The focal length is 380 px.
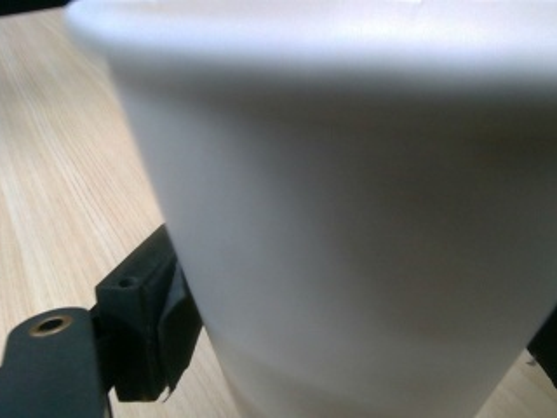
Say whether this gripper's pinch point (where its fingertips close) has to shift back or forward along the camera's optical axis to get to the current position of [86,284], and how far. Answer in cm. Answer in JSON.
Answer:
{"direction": "forward", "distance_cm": 6.0}

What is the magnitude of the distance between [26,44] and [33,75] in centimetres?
9.0

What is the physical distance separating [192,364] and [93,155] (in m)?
0.162

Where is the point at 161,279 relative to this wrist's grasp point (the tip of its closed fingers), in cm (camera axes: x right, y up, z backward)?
(-4.1, -0.7, 3.9)

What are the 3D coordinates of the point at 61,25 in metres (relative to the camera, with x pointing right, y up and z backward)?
(-0.241, 0.206, -0.446)

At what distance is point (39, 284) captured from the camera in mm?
173

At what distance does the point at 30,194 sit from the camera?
221mm

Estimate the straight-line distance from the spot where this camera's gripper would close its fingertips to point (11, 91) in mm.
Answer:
329

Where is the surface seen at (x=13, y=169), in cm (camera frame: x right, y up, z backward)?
(-15.7, 2.3, -23.9)

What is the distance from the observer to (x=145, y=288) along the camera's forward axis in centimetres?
6.8

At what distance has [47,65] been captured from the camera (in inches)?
14.20

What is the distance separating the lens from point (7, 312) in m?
0.163

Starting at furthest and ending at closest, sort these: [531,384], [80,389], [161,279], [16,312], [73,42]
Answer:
[73,42] → [16,312] → [531,384] → [161,279] → [80,389]

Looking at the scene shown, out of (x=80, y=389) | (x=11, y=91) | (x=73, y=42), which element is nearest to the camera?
(x=80, y=389)

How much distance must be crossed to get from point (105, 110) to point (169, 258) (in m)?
0.251

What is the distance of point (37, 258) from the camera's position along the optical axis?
184mm

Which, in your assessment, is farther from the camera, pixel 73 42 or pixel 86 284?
pixel 73 42

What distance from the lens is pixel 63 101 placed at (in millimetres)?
304

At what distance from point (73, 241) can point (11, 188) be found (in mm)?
67

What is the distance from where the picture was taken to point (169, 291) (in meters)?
0.075

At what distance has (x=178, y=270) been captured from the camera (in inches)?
3.06

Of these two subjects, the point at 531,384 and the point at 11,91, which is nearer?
the point at 531,384

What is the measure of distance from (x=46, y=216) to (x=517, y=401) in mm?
225

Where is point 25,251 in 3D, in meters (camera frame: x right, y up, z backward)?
(-0.118, -0.020, -0.188)

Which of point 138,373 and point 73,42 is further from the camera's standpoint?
point 73,42

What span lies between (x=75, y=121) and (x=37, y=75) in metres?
0.104

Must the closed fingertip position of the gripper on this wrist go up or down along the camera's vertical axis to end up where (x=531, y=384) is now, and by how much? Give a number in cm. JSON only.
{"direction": "down", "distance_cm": 5.4}
